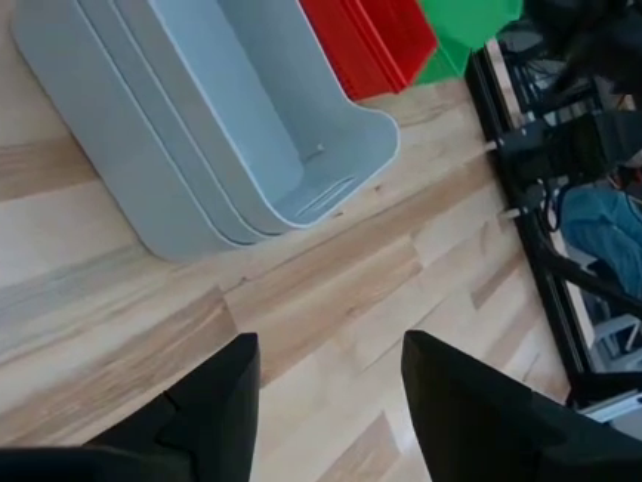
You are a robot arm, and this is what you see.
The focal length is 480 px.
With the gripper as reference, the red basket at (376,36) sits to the right.
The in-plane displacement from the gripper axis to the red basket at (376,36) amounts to 6.7 centimeters right and 10.7 centimeters up.
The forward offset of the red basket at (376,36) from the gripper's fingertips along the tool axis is 37.0 centimeters.
